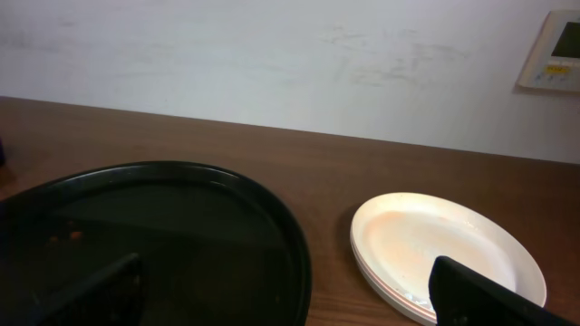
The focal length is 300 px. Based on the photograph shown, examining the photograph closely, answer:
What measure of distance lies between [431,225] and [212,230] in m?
0.278

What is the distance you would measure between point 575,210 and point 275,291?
481 millimetres

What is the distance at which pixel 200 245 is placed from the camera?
1.067ft

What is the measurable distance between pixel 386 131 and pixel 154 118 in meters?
0.497

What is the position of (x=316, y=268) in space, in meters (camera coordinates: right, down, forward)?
(0.031, 0.113, 0.312)

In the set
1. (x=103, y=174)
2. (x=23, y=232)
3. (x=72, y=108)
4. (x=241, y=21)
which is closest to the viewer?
(x=23, y=232)

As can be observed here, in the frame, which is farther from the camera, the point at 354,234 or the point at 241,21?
the point at 241,21

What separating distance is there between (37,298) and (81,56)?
53.3cm

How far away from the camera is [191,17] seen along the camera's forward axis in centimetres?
55.1

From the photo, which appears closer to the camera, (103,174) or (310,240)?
(310,240)

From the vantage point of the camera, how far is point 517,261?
1.063ft

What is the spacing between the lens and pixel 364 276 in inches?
11.91

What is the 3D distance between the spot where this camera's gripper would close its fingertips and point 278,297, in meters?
0.204

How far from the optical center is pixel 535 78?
520 mm

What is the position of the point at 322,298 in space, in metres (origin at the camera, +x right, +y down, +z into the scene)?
(0.033, 0.130, 0.280)

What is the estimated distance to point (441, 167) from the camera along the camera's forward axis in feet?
1.760

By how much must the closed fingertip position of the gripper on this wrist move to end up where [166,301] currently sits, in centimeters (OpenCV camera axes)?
(-11.0, 9.2, 17.0)

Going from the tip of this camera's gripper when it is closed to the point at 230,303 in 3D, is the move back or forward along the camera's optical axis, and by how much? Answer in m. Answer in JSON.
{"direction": "forward", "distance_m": 0.172}

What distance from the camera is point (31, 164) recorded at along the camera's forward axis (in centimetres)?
44.5

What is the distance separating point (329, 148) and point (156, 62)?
0.393 meters

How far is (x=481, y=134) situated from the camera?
59.5 cm

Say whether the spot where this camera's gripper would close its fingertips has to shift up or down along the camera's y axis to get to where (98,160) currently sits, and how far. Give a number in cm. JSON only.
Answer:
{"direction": "up", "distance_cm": 3.7}

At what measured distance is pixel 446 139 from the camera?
1.999ft

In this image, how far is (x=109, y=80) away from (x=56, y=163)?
0.825 feet

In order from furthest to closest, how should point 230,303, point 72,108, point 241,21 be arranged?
point 72,108
point 241,21
point 230,303

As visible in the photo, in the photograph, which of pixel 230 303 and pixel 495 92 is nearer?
pixel 230 303

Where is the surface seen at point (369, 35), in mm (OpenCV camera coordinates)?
(150, -231, 535)
